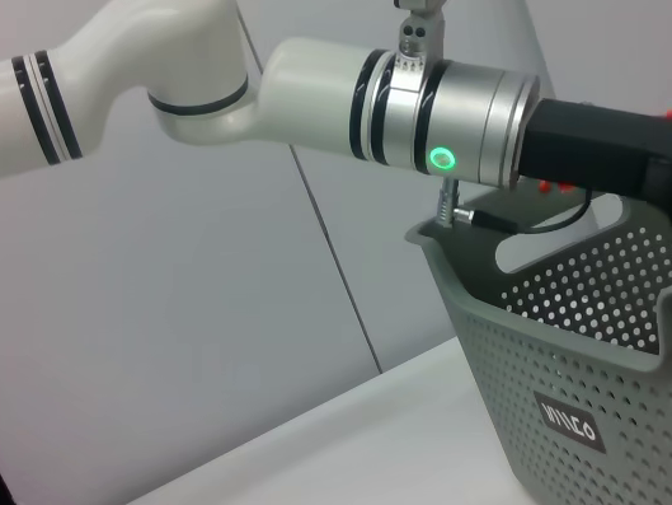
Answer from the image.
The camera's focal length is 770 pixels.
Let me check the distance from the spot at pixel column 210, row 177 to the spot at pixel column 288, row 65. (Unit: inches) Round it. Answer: Close to 15 inches.
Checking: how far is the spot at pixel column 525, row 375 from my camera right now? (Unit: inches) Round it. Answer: The spot at pixel column 525, row 375 sits about 16 inches away.
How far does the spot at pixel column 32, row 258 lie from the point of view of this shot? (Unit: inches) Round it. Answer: I'd say 30 inches.
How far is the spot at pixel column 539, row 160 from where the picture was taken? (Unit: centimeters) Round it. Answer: I'd estimate 40 centimeters.
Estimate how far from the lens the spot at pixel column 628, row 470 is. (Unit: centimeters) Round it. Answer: Somewhere near 35 centimeters.
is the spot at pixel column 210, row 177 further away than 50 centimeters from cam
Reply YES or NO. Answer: YES
